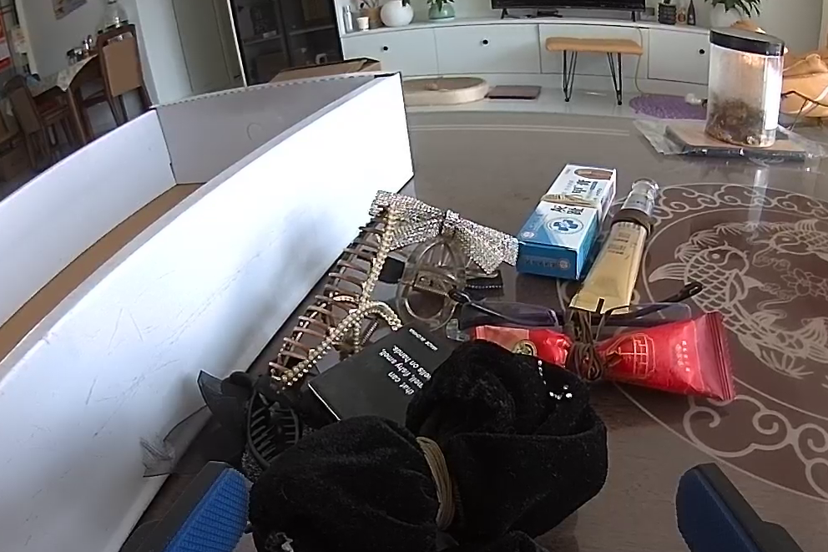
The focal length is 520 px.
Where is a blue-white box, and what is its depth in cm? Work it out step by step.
Location: (567, 221)
Edges: (534, 208), (599, 233)
Apparent span = √((599 - 534)² + (233 - 208)²) = 70 px
Actual span ≈ 4.6 cm
Distance = focal length × actual span / apparent span = 520 × 4.6 / 70 = 34.2 cm
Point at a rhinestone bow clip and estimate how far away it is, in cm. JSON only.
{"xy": [446, 225], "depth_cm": 27.4}
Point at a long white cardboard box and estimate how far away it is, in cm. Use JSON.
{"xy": [136, 291], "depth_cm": 18.6}
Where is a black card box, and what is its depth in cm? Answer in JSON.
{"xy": [380, 375], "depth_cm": 20.7}
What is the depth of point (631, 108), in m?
2.238
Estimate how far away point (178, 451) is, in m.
0.214
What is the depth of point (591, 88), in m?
2.556
